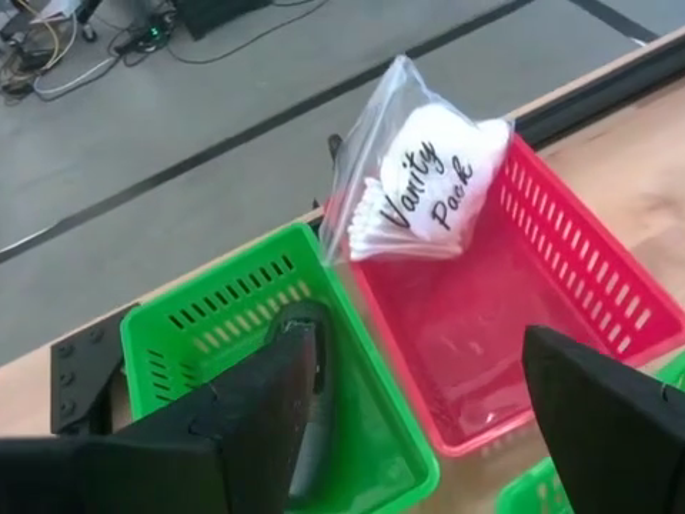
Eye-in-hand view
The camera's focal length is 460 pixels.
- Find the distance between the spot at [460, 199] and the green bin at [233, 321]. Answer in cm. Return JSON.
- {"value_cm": 15}
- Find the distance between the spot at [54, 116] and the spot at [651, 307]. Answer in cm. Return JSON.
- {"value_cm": 294}
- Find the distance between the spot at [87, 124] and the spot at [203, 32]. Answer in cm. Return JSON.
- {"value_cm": 76}
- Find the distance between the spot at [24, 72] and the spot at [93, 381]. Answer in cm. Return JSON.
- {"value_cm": 335}
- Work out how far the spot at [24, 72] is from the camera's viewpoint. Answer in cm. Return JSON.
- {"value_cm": 290}
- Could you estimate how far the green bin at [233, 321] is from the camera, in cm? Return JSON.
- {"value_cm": 28}
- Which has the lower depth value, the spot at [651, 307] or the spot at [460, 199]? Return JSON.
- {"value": "spot at [651, 307]"}
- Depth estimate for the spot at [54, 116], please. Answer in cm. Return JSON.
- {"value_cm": 253}
